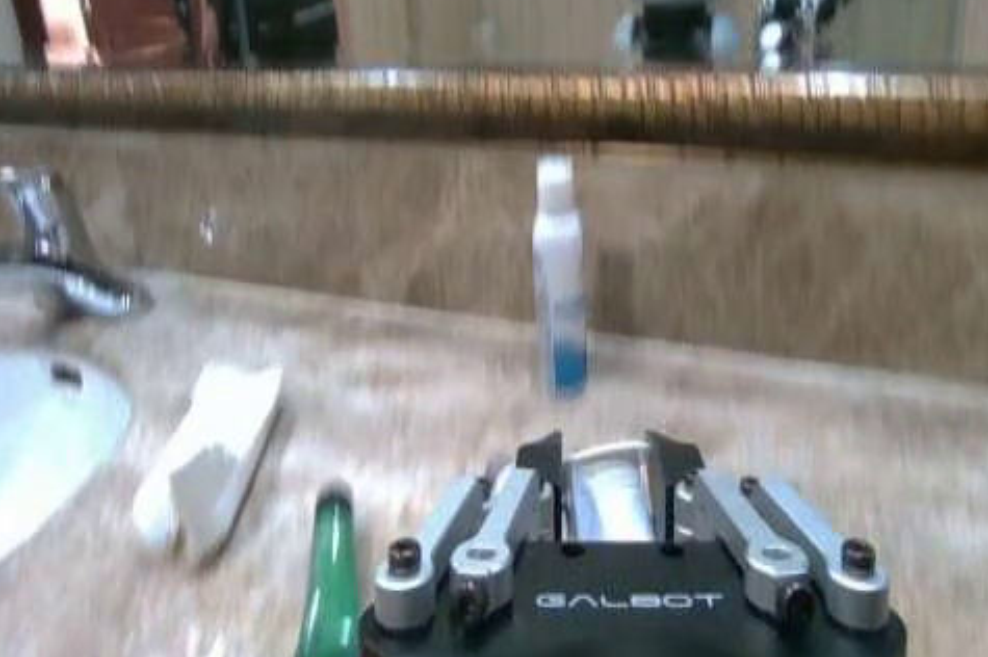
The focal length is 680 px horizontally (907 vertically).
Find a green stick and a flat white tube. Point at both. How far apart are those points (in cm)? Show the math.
Green stick: pixel (329, 576), depth ≈ 38.2 cm
Flat white tube: pixel (213, 452), depth ≈ 42.4 cm
Difference in the image plane ≈ 9.8 cm
Depth difference = 42.4 - 38.2 = 4.2 cm
Total distance = √(difference in the image plane² + depth difference²) = √(9.8² + 4.2²) = 10.7 cm
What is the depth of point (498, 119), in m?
0.572
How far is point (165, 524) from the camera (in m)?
0.416
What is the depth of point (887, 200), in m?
0.491
